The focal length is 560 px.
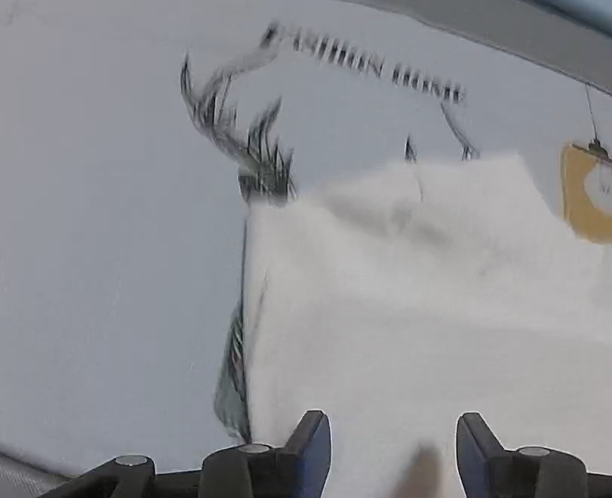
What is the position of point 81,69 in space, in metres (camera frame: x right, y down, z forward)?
(-0.130, -0.102, 0.292)

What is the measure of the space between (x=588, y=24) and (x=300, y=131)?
1.015 feet

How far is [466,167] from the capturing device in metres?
0.287

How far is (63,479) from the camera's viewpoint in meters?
0.180

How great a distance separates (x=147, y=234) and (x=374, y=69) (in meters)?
0.170

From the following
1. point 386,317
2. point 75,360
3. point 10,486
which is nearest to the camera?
point 10,486

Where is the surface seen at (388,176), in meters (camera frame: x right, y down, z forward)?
(0.040, -0.036, 0.277)

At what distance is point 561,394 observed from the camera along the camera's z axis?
0.225m

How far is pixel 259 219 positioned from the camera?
0.828 ft

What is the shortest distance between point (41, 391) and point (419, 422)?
0.488 ft

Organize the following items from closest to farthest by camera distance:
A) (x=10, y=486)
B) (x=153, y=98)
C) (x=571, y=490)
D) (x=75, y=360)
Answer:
(x=571, y=490), (x=10, y=486), (x=75, y=360), (x=153, y=98)

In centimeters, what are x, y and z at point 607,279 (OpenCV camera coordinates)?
(15.6, 1.4, 26.2)

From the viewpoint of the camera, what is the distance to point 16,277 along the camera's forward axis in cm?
22.0

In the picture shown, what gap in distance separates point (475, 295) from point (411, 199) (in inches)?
2.24

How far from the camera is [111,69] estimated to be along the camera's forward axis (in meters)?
0.295

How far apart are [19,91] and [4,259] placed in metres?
0.109

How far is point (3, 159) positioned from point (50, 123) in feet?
0.103

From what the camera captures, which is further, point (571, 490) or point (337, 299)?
point (337, 299)

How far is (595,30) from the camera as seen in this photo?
41.6cm

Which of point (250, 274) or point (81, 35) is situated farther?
point (81, 35)

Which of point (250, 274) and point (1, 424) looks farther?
point (250, 274)

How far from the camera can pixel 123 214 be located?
24.4cm

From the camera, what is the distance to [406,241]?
25.7 cm
